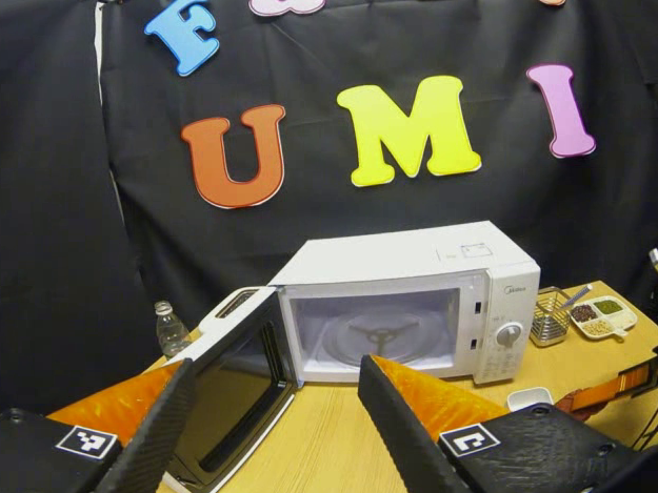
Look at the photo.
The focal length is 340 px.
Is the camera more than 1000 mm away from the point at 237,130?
nope
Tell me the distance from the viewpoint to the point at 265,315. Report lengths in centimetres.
around 45.3 cm
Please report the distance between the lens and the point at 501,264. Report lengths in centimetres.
around 40.7 cm
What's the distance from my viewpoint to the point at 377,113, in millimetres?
around 793 mm
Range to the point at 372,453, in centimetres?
around 38.0 cm
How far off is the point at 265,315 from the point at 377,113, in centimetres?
around 63.8 cm
